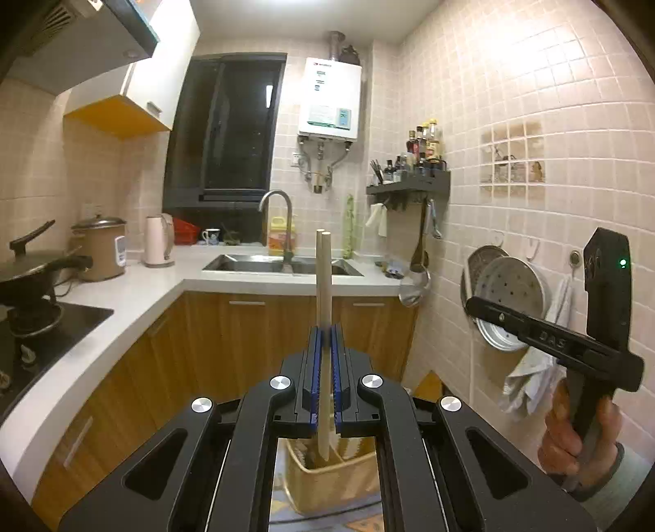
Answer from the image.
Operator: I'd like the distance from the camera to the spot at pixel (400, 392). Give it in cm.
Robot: I'd estimate 7.3 cm.
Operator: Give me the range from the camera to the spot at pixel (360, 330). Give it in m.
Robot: It's roughly 1.088 m from the lens.
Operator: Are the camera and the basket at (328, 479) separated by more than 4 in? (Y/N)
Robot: Y
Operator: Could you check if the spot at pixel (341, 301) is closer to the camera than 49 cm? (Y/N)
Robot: N
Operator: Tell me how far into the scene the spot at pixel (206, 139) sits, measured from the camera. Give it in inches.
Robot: 51.0 in, roughly.
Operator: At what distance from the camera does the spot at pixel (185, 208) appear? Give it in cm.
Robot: It's roughly 137.0 cm from the lens.
